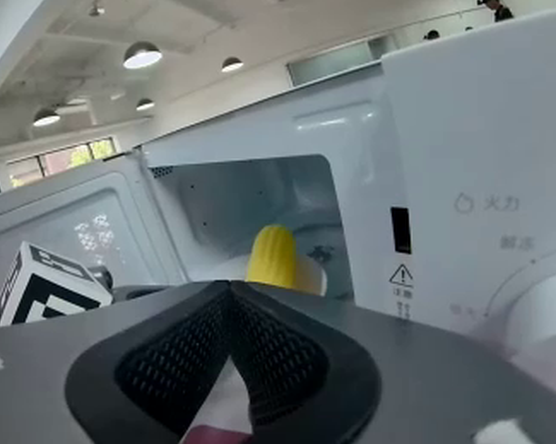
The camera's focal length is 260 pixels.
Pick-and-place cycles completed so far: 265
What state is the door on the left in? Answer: The door is open.
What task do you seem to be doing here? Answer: I seem to be putting corn into a microwave or taking it out.
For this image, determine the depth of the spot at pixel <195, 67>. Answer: 473.5 cm.
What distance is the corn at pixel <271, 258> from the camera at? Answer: 26.4 cm.
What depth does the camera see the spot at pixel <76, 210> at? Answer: 26.2 cm.
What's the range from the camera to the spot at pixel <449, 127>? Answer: 5.4 cm.
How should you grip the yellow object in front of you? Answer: Gently but firmly, around its sides
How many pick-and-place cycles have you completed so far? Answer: 265 cycles
